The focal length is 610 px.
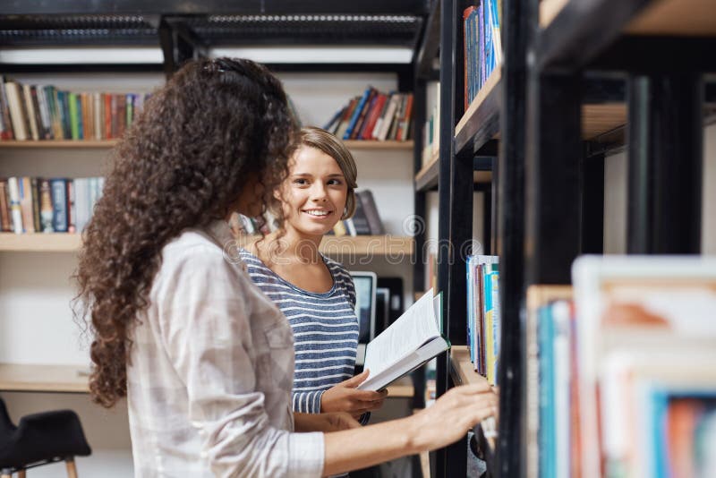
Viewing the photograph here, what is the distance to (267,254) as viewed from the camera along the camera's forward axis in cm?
163

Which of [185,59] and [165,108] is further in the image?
[185,59]

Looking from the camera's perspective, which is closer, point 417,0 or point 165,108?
point 165,108

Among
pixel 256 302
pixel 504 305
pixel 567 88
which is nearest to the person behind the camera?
pixel 567 88

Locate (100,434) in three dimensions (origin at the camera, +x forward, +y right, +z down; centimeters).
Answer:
(315, -133, 101)

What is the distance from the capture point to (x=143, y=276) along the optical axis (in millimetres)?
850

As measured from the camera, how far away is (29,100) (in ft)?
9.12

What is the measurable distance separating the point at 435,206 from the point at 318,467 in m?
2.28

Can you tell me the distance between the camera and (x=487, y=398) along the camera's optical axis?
2.81ft

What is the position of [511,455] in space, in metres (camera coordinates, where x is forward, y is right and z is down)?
(0.70, 0.18, 0.25)

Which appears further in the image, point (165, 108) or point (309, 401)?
point (309, 401)

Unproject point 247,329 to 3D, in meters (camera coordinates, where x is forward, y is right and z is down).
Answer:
(0.85, -0.15, 0.13)

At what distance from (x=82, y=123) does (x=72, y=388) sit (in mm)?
1194

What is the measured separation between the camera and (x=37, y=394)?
3.15 m

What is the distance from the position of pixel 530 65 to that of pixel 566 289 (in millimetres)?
229

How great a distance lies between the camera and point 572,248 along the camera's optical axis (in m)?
0.59

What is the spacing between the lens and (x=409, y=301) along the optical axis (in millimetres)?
3117

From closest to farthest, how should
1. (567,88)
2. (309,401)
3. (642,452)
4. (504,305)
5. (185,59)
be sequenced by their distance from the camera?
1. (642,452)
2. (567,88)
3. (504,305)
4. (309,401)
5. (185,59)

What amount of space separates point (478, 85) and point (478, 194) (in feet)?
5.87

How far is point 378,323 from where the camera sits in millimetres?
2885

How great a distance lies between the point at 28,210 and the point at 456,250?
226 cm

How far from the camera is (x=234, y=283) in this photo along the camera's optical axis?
2.75ft

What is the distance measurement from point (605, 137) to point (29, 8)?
2.15 metres
